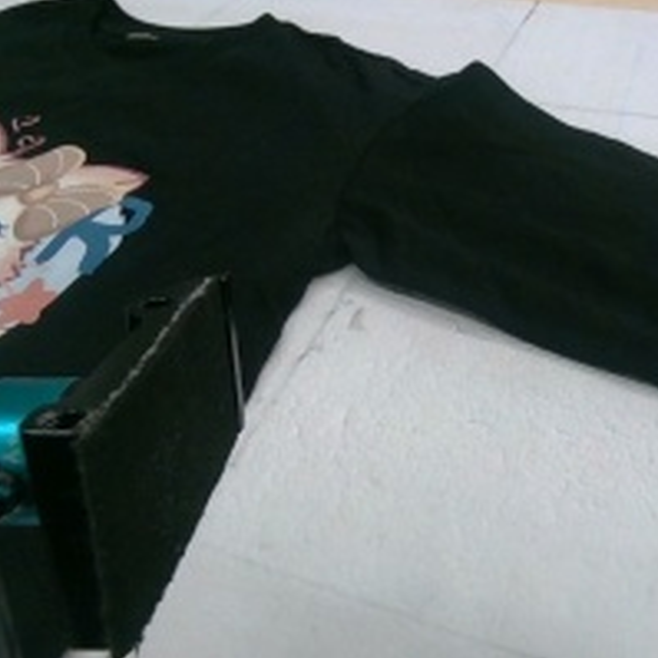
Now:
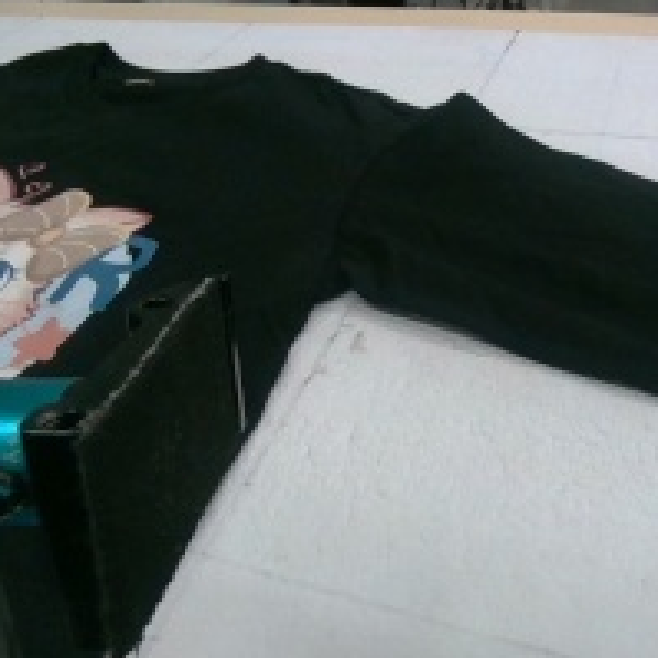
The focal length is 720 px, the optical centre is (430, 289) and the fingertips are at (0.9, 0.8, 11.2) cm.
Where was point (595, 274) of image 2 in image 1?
[609, 259]
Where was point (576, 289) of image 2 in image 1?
[589, 274]
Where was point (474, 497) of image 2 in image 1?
[473, 490]
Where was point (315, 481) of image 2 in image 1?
[305, 465]
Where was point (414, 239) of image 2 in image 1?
[421, 214]
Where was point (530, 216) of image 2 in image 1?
[543, 195]
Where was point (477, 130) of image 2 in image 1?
[492, 103]
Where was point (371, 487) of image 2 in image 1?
[364, 475]
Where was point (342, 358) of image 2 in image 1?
[339, 336]
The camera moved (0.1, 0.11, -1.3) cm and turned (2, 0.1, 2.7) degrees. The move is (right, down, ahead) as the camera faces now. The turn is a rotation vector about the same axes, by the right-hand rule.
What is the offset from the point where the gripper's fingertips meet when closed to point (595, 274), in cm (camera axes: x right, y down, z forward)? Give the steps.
Match in image 1: (609, 259)
Lens distortion: small
Without the rotation = (609, 259) rotated by (-2, -0.1, -2.7) degrees = (606, 276)
Shift in x = 606 − 595 = 11 px
Pixels from centre = 606 − 430 = 176 px
Depth = (focal length × move right − pixels from centre × move ahead) ÷ shift = (720 × 0.1 − 176 × (-1.3)) ÷ 11 = (72 − (-228.8)) ÷ 11 = 300.8 ÷ 11 = 27.3 cm
Right of the camera = (x − centre x) × depth ÷ focal length = (595 − 430) × 27.3 ÷ 720 = 6.3 cm
Down from the camera = (y − centre y) × depth ÷ focal length = (274 − 289) × 27.3 ÷ 720 = -0.6 cm
From the fingertips = (right, down, depth) − fingertips = (6.3, -0.6, 27.3) − (0.9, 0.8, 11.2) = (5.4, -1.4, 16.1) cm
If I closed now, would that point be between the fingertips? no
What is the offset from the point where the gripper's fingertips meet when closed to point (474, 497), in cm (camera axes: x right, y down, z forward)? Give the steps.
Match in image 1: (473, 490)
Lens distortion: small
Without the rotation = (473, 490) rotated by (-2, -0.1, -2.7) degrees = (482, 515)
Shift in y = 515 − 497 = 18 px
Pixels from centre = 515 − 289 = 226 px
Depth = (focal length × move down − pixels from centre × move ahead) ÷ shift = (720 × 0.11 − 226 × (-1.3)) ÷ 18 = (79.2 − (-293.8)) ÷ 18 = 373 ÷ 18 = 20.7 cm
Right of the camera = (x − centre x) × depth ÷ focal length = (474 − 430) × 20.7 ÷ 720 = 1.3 cm
Down from the camera = (y − centre y) × depth ÷ focal length = (497 − 289) × 20.7 ÷ 720 = 6.0 cm
From the fingertips = (right, down, depth) − fingertips = (1.3, 6.0, 20.7) − (0.9, 0.8, 11.2) = (0.4, 5.2, 9.5) cm
If I closed now, would that point be between the fingertips? no
